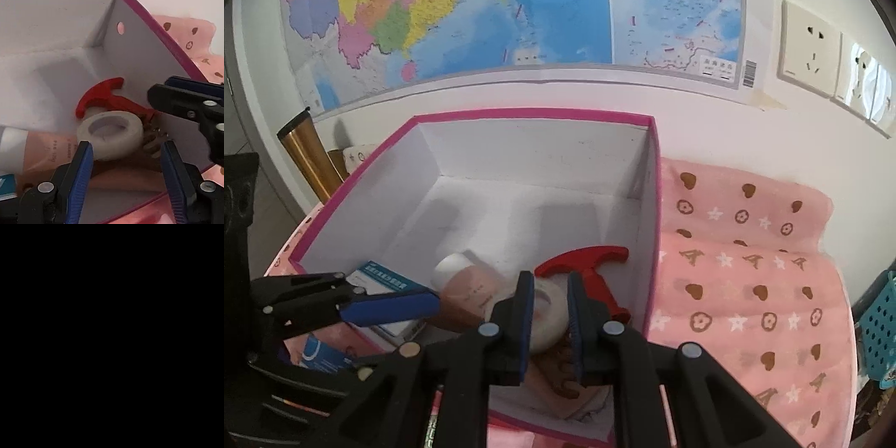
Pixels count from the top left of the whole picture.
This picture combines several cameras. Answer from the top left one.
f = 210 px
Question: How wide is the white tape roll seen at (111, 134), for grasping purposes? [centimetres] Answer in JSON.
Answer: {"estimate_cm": 5.9}

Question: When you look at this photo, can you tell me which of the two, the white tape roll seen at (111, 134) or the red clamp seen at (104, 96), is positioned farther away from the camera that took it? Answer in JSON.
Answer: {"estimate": "red clamp"}

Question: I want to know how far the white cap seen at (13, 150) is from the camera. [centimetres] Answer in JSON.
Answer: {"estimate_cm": 15.7}

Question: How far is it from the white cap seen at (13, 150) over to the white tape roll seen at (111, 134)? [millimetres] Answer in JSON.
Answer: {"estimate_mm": 89}

